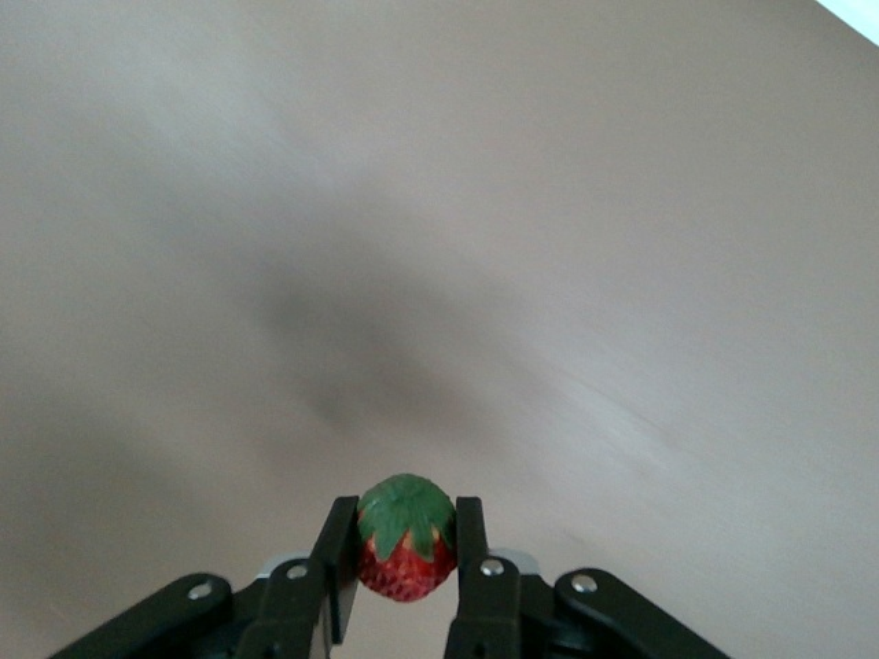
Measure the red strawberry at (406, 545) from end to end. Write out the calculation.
Physical span ≈ 3.3 cm
Edge pixels: (405, 474), (408, 601)
Span in the image = √((408 − 405)² + (601 − 474)²) = 127 px
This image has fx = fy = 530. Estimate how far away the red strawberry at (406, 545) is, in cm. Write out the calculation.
Distance from the camera = focal length × physical span / span in the image = 530 × 3.3 / 127 = 13.8 cm
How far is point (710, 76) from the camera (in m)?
0.256
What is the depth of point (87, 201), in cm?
28.3
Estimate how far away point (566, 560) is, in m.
0.260
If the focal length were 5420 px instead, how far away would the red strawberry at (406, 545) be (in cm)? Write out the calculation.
Distance from the camera = focal length × physical span / span in the image = 5420 × 3.3 / 127 = 140.8 cm
